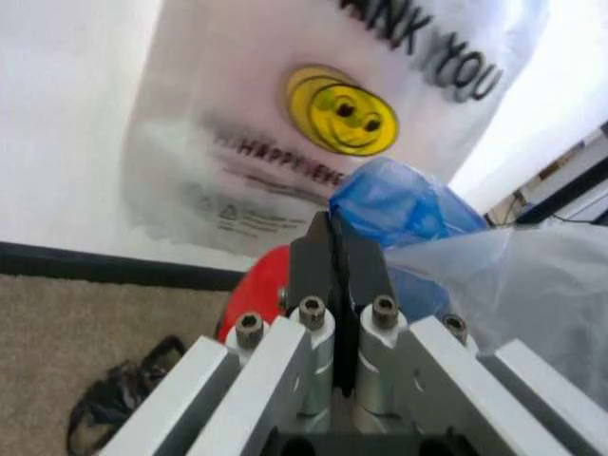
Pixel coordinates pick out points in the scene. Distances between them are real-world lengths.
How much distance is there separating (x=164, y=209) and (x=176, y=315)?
236mm

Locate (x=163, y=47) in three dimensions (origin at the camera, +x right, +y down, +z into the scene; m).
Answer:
(-0.101, -0.099, 0.222)

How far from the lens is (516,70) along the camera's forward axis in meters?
0.32

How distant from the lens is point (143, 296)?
0.49m

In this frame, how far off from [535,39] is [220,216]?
35.5 centimetres

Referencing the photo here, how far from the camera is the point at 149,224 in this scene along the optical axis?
0.32 metres

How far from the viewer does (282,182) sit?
0.34m

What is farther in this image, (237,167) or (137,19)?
(237,167)

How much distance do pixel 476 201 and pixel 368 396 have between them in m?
0.60

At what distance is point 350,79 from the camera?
0.29m

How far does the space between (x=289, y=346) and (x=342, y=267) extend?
0.140 ft

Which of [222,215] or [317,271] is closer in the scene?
[317,271]

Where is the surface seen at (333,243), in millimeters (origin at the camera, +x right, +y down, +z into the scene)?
(13, 4, 124)

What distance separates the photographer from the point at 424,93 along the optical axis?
311 millimetres

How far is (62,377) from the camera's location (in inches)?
15.16

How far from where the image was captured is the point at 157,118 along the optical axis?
0.857 feet

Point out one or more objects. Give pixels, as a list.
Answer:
- garbage bag [532,275]
